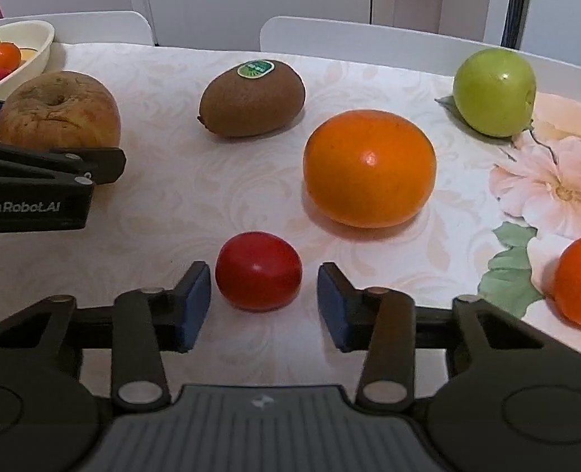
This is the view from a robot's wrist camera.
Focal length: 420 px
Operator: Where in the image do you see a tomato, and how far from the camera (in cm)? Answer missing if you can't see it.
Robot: column 258, row 278, 15 centimetres
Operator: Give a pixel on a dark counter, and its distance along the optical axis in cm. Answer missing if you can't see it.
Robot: missing
